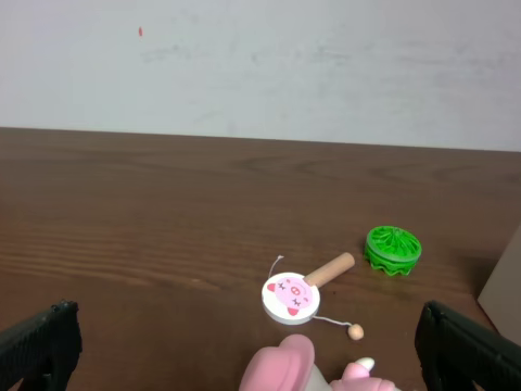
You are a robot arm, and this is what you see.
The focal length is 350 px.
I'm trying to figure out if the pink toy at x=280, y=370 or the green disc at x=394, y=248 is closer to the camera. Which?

the pink toy

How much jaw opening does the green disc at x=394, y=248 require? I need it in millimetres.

~48mm

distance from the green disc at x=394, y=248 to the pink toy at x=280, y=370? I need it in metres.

~0.193m

